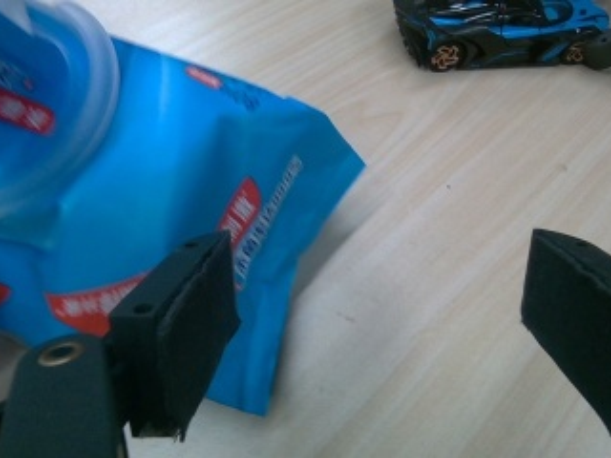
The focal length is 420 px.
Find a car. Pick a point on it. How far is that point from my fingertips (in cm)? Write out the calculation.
Where the fingertips would meet: at (373, 256), depth ≈ 11.4 cm
Car: at (463, 33), depth ≈ 24.0 cm
Forward = object depth − fingertip depth = 24.0 − 11.4 = 12.6 cm
Right of the fingertips ≈ 6.3 cm
Down from the fingertips ≈ -12.2 cm
Straight-line distance = √(forward² + right² + down²) = √(12.6² + 6.3² + (-12.2)²) = 18.6 cm
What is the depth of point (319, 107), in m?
0.24
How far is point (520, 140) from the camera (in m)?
0.24
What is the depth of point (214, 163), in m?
0.13
